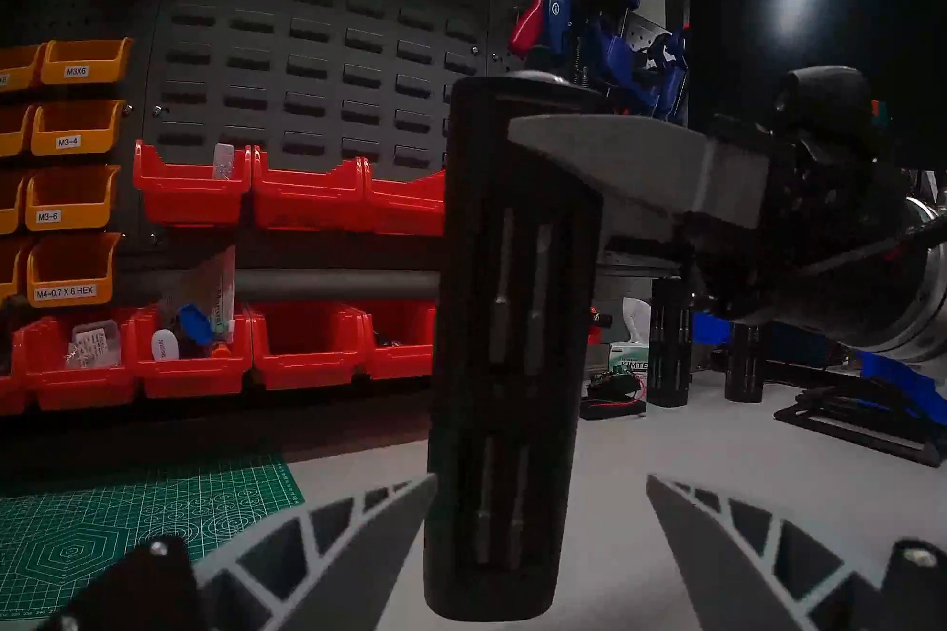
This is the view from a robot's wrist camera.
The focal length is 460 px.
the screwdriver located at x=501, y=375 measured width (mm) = 54
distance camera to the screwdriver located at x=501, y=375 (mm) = 163
